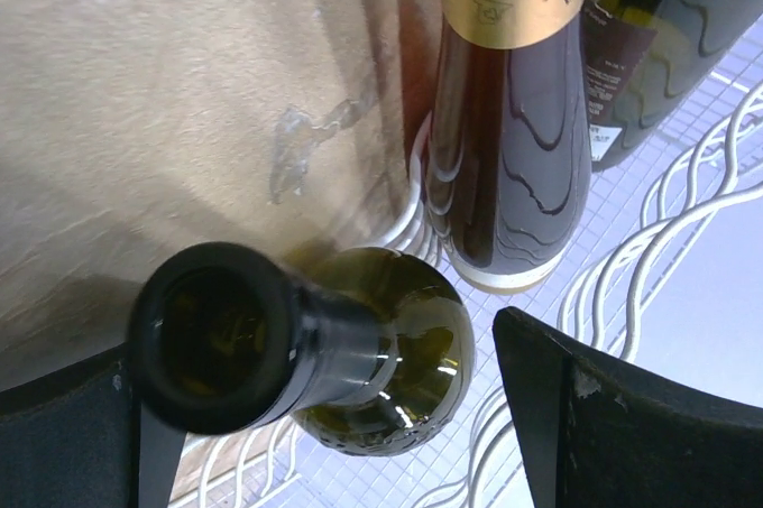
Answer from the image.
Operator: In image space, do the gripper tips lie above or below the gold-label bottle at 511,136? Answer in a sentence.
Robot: In the picture, the gripper tips are below the gold-label bottle at 511,136.
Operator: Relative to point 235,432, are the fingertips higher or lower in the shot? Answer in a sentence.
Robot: In the shot, the fingertips appear higher than point 235,432.
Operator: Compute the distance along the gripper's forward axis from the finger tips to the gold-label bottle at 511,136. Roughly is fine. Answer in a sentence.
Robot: In the pointing direction, the distance still to close between the jaws and the gold-label bottle at 511,136 is 3 cm.
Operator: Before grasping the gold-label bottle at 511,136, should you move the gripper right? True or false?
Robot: true
